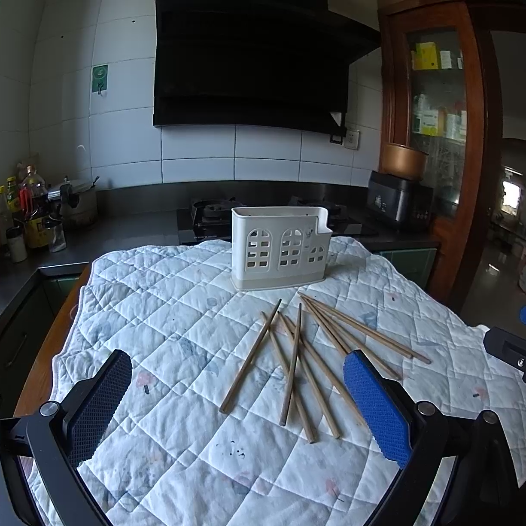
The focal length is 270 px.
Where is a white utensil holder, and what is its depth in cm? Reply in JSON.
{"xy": [278, 245], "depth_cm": 46.5}
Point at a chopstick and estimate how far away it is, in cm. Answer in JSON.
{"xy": [295, 351], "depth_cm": 33.5}
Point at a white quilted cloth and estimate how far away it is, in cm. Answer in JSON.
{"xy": [187, 479], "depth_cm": 18.9}
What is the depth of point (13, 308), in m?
0.469
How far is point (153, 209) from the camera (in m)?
1.115
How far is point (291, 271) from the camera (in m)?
0.501
